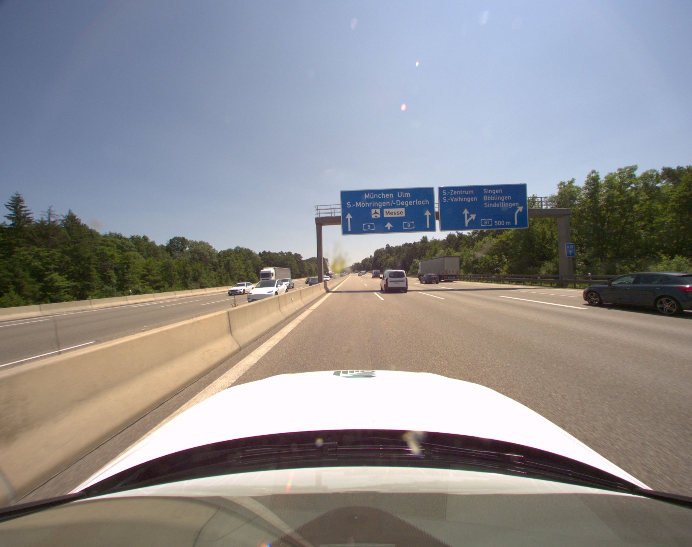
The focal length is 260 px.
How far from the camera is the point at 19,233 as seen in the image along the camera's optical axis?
47607 mm

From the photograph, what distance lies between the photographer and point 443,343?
18.3ft

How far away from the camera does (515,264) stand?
37099mm

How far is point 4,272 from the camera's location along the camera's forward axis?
37.7 metres

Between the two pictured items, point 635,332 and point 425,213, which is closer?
point 635,332

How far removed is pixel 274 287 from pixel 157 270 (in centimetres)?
6931

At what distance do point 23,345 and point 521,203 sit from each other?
3248 cm

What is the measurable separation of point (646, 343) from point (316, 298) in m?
13.4

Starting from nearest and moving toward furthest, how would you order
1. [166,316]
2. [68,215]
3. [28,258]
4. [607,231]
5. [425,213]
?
[166,316]
[425,213]
[607,231]
[28,258]
[68,215]

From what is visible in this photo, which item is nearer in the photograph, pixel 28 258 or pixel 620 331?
pixel 620 331

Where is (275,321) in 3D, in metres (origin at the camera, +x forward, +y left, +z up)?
(7.73, 2.24, -1.47)

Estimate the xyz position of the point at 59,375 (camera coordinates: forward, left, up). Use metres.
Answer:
(2.23, 2.50, -0.88)

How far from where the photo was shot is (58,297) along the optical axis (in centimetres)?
4229

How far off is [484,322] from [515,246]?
42.8 metres

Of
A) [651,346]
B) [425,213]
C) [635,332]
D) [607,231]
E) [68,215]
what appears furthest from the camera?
[68,215]

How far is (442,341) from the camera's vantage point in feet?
18.5

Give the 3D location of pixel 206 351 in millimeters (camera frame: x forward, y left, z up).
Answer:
(4261, 2377, -1291)

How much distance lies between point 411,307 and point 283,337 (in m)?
6.80

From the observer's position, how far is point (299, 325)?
7.71 meters

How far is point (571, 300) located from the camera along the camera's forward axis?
12.7 m

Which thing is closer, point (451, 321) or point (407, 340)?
point (407, 340)

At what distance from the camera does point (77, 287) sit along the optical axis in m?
47.1

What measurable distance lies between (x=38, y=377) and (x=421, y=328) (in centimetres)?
667
